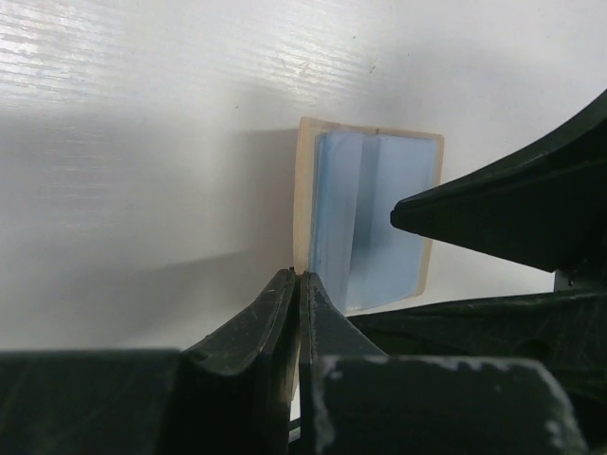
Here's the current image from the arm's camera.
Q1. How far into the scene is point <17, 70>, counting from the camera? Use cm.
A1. Around 12.7 centimetres

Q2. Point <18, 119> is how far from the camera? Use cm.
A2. Around 13.0 centimetres

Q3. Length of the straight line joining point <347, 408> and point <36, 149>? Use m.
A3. Around 0.142 metres

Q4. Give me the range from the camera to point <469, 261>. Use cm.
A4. Around 30.4 centimetres

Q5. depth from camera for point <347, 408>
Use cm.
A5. Around 3.1 centimetres

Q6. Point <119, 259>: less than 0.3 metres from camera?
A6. Yes

